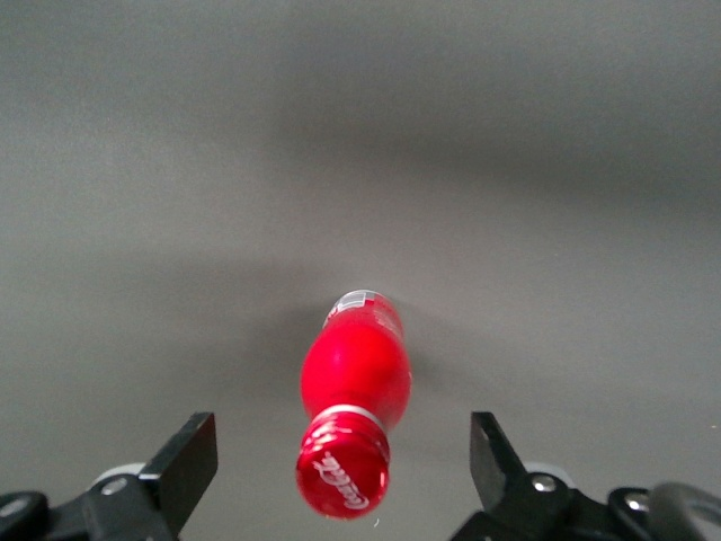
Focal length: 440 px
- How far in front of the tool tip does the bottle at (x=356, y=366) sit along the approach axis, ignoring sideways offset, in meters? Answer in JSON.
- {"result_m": 0.020}
